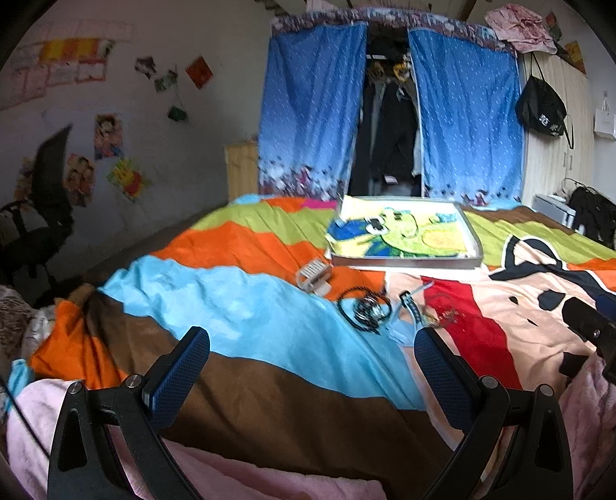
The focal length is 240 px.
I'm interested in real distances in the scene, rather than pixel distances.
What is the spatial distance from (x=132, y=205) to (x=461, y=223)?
7.212 ft

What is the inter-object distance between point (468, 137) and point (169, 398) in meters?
1.510

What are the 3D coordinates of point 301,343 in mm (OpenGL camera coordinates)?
(-9, -118, -293)

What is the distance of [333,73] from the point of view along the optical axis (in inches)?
44.01

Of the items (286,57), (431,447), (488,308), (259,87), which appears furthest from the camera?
(259,87)

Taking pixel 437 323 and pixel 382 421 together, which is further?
pixel 437 323

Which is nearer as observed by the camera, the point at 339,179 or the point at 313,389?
the point at 313,389

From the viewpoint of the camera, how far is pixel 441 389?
2.81 inches

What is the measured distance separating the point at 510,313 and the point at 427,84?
4.088 feet

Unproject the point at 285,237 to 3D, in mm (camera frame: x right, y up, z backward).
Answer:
(-60, 32, -631)

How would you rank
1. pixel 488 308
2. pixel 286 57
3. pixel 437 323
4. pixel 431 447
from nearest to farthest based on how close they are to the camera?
1. pixel 431 447
2. pixel 437 323
3. pixel 488 308
4. pixel 286 57

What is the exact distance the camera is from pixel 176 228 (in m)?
2.094

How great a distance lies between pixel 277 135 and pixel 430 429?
1.542m

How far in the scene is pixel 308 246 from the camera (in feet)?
1.915

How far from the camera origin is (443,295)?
17.03 inches

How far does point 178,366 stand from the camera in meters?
0.073

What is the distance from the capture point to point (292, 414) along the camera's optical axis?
204 millimetres

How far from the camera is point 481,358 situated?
0.261m

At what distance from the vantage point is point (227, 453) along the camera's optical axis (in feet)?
0.509

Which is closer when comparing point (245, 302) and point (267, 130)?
point (245, 302)

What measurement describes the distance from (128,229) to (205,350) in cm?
214.2

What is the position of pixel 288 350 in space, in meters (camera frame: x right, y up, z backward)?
(-0.024, -0.122, -0.277)

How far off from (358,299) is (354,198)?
1.182ft
